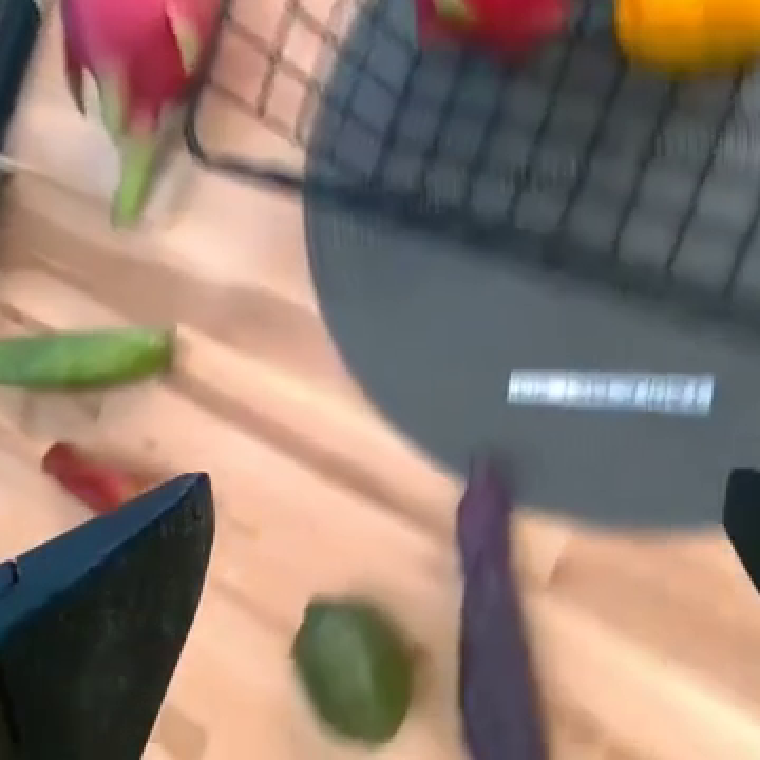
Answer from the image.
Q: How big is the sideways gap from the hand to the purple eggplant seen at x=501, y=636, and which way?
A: Roughly 0.033 m right for the purple eggplant seen at x=501, y=636.
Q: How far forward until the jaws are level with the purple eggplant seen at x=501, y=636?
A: 0.169 m in the pointing direction.
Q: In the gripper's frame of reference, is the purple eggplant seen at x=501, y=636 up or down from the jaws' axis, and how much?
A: You need 0.174 m down.
